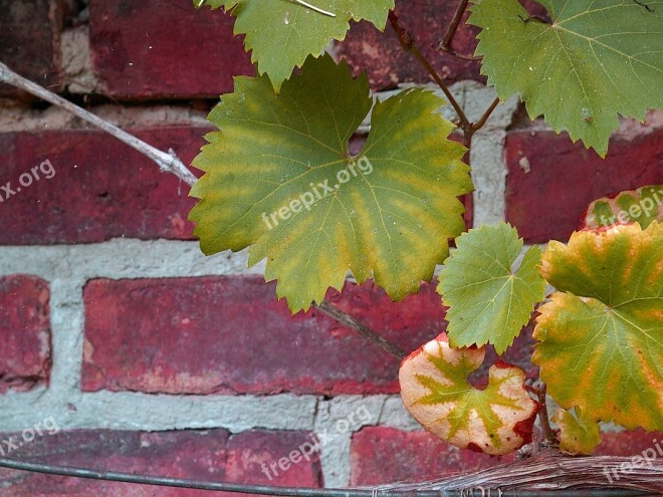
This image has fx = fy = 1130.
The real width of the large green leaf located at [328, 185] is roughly 0.13 m.
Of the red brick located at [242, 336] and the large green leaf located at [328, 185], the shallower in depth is the large green leaf.
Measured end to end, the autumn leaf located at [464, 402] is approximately 0.07 m.
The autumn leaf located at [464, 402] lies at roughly 0.54 m from the camera.
